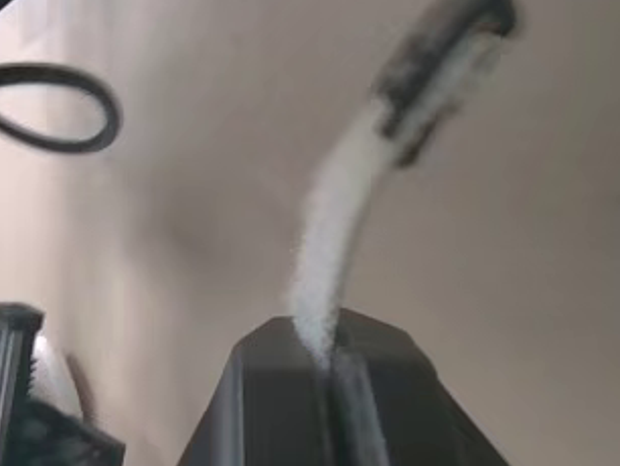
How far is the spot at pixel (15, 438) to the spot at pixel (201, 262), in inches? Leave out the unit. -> 4.0
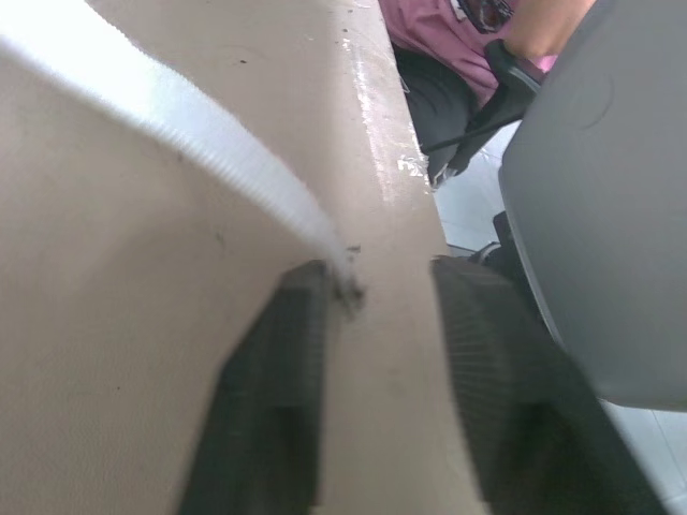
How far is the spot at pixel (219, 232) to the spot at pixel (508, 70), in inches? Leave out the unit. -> 26.2
